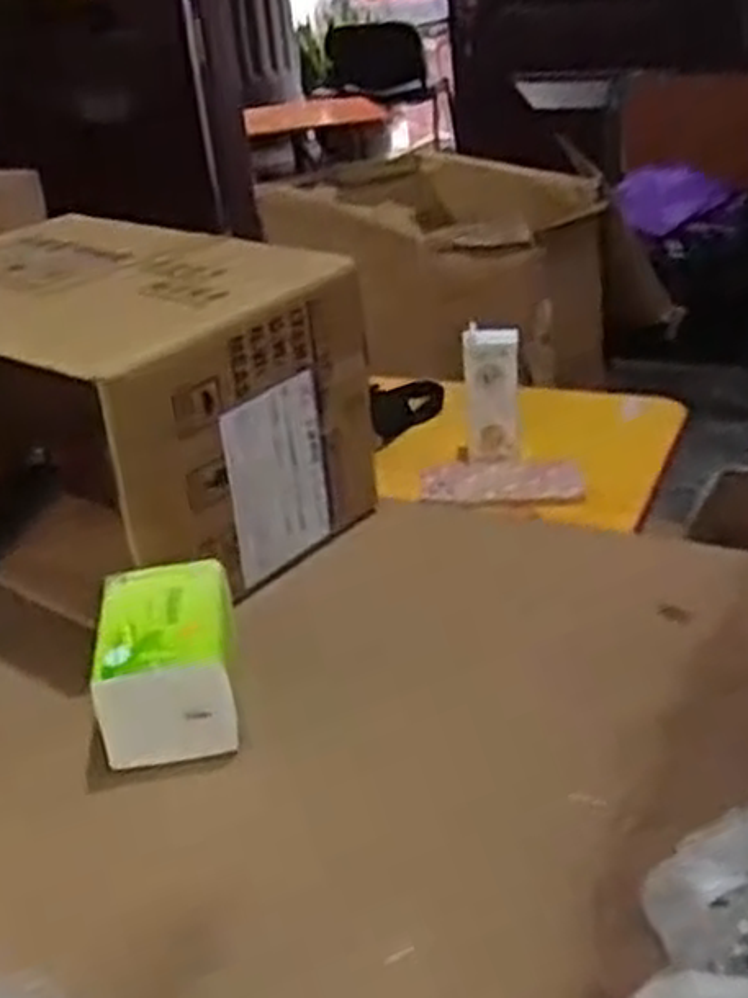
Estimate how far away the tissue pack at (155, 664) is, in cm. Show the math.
Opposite edges: (164, 564), (164, 766)
True span ≈ 14.4 cm
Apparent span = 766 − 564 = 202 px
Focal length ≈ 1180 px
Distance = focal length × true span ÷ apparent span = 1180 × 14.4 ÷ 202 = 84.1 cm
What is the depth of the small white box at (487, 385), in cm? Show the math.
Opposite edges: (490, 327), (492, 462)
True span ≈ 13.6 cm
Apparent span = √((492 − 490)² + (462 − 327)²) = 135 px
Distance = focal length × true span ÷ apparent span = 1180 × 13.6 ÷ 135 = 118.9 cm
